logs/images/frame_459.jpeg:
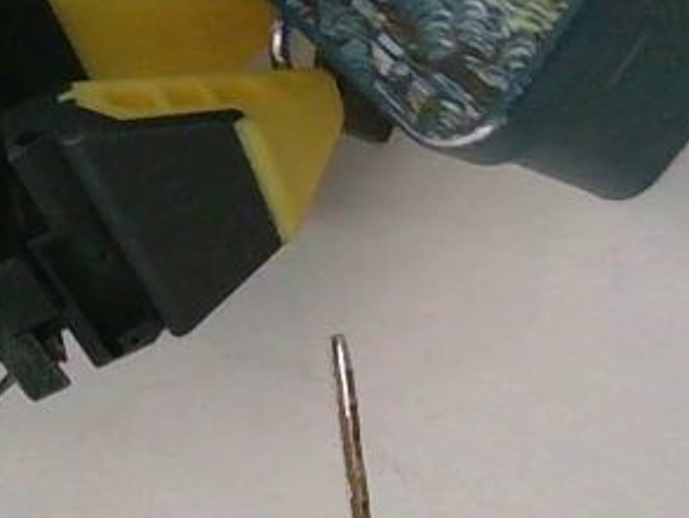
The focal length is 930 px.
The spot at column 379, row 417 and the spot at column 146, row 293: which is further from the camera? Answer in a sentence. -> Between the spot at column 379, row 417 and the spot at column 146, row 293, the object deeper in the scene is the spot at column 379, row 417.
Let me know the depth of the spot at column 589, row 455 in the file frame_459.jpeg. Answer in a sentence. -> The picture puts the spot at column 589, row 455 in the file frame_459.jpeg at a depth of 21.6cm.
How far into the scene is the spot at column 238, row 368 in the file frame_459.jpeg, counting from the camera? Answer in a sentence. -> In camera coordinates, the spot at column 238, row 368 in the file frame_459.jpeg has a depth of 29.4cm.
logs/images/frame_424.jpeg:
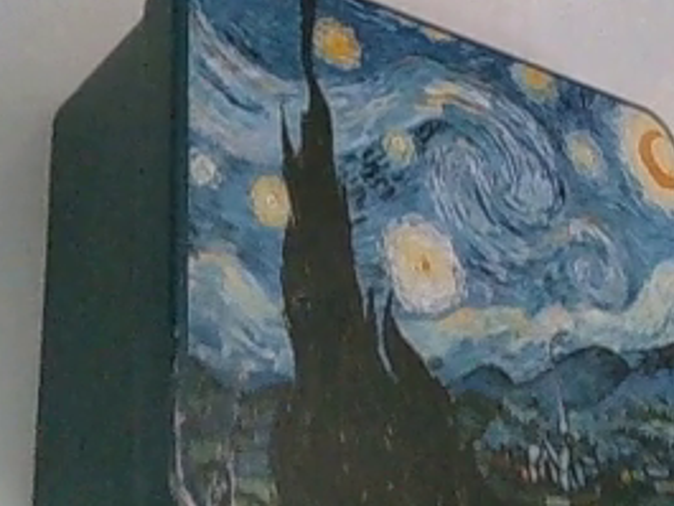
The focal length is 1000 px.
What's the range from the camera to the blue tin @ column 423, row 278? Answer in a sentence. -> The camera is separated from the blue tin @ column 423, row 278 by 22.4cm.
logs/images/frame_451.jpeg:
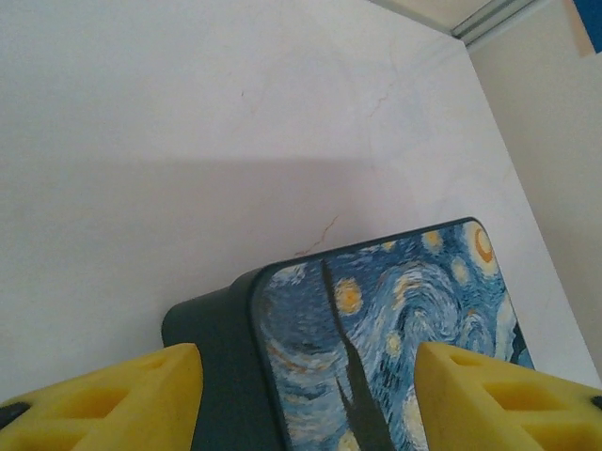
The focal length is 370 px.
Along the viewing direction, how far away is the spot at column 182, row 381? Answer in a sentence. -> The estimated depth of the spot at column 182, row 381 from the camera is 8.1cm.
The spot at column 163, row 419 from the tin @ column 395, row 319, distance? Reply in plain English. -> Straight-line distance, the spot at column 163, row 419 to the tin @ column 395, row 319: 9.3cm.
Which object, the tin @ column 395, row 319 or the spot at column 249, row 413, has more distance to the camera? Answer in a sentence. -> Of the tin @ column 395, row 319 and the spot at column 249, row 413, the one with the larger depth is the tin @ column 395, row 319.
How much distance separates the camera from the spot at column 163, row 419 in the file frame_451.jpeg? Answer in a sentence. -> In camera coordinates, the spot at column 163, row 419 in the file frame_451.jpeg has a depth of 7.1cm.
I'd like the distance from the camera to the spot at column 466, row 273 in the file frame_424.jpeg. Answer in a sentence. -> From the lens, the spot at column 466, row 273 in the file frame_424.jpeg is about 23.2cm away.
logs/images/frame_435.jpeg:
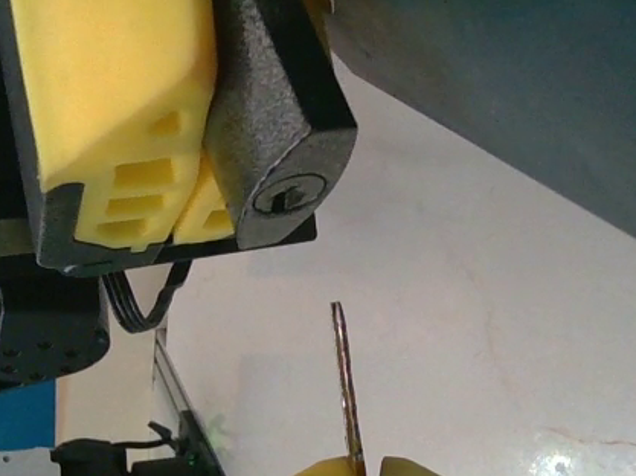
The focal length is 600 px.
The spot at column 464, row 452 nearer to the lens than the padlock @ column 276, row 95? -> Nope
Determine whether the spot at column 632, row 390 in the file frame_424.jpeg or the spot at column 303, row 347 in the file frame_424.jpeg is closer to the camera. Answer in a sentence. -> Measured from the camera, the closer of the spot at column 632, row 390 in the file frame_424.jpeg and the spot at column 303, row 347 in the file frame_424.jpeg is the spot at column 303, row 347 in the file frame_424.jpeg.
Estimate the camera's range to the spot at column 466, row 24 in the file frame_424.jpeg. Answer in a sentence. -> Looking through the camera, the spot at column 466, row 24 in the file frame_424.jpeg is about 38.6cm away.
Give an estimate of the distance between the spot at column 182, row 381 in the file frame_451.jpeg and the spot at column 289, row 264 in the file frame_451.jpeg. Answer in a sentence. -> The actual distance between the spot at column 182, row 381 in the file frame_451.jpeg and the spot at column 289, row 264 in the file frame_451.jpeg is close to 4.6cm.
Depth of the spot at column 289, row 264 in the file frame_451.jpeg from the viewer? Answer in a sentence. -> The picture puts the spot at column 289, row 264 in the file frame_451.jpeg at a depth of 11.5cm.
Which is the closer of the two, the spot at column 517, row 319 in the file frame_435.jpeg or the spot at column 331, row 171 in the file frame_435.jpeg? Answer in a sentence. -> Out of the spot at column 517, row 319 in the file frame_435.jpeg and the spot at column 331, row 171 in the file frame_435.jpeg, closest to the camera is the spot at column 331, row 171 in the file frame_435.jpeg.
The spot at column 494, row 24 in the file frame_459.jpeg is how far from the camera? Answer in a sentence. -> Seen from the camera, the spot at column 494, row 24 in the file frame_459.jpeg lies at a depth of 15.6cm.
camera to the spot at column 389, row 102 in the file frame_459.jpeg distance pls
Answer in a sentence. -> The spot at column 389, row 102 in the file frame_459.jpeg lies at roughly 17.0cm from the camera.
